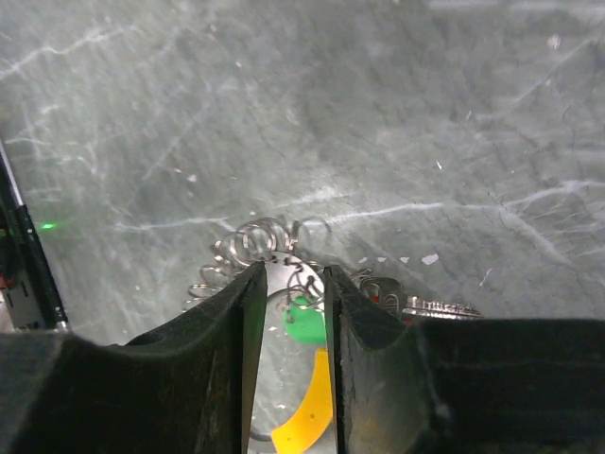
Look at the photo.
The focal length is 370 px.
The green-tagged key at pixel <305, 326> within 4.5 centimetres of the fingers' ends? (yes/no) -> no
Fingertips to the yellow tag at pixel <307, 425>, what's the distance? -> 4.0 inches
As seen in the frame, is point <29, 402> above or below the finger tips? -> below
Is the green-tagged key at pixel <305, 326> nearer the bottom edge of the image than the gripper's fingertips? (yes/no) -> yes
